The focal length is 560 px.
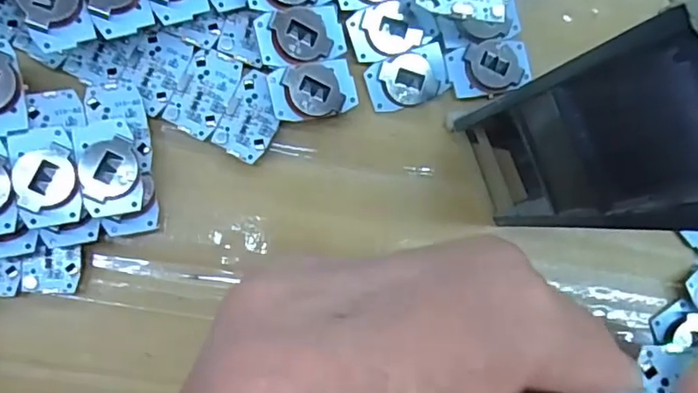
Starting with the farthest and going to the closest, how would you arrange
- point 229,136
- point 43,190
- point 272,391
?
point 229,136, point 43,190, point 272,391

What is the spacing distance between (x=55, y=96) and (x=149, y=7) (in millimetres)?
41

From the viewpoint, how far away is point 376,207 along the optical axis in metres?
0.196

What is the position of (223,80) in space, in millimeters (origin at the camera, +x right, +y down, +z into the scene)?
(-43, -40, 192)

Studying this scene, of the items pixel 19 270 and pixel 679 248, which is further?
pixel 679 248

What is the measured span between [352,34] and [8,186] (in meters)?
0.119

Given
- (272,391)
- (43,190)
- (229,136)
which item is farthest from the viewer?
(229,136)

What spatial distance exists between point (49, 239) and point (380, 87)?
11.9 centimetres

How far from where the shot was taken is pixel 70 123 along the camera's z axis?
0.177 m

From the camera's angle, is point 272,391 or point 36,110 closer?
point 272,391

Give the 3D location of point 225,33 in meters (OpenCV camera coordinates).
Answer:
(-0.042, -0.055, 0.192)

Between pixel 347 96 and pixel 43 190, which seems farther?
pixel 347 96

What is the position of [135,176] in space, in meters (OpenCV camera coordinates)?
(-0.067, -0.006, 0.176)

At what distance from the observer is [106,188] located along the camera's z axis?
17.2 cm

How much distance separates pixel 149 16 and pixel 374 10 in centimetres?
7.3

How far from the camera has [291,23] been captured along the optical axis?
0.599 ft

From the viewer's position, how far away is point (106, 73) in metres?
0.188

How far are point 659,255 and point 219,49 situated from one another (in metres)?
0.171

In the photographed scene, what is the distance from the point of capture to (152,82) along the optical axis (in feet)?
0.619

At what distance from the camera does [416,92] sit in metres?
0.198

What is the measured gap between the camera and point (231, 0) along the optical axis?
7.37 inches

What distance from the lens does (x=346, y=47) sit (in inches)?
7.61

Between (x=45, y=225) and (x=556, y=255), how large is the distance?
170 mm
